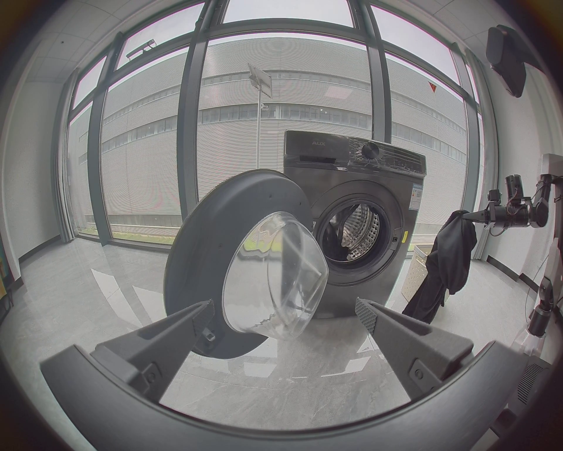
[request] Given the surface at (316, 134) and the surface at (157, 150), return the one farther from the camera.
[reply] the surface at (157, 150)
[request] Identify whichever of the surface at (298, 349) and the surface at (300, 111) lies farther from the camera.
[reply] the surface at (300, 111)
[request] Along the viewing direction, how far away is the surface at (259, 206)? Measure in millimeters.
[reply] roughly 256 millimeters
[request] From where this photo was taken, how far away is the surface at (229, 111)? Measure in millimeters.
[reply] roughly 968 millimeters
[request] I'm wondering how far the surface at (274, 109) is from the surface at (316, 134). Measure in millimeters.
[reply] roughly 792 millimeters
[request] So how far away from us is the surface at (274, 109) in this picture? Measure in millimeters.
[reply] roughly 969 millimeters
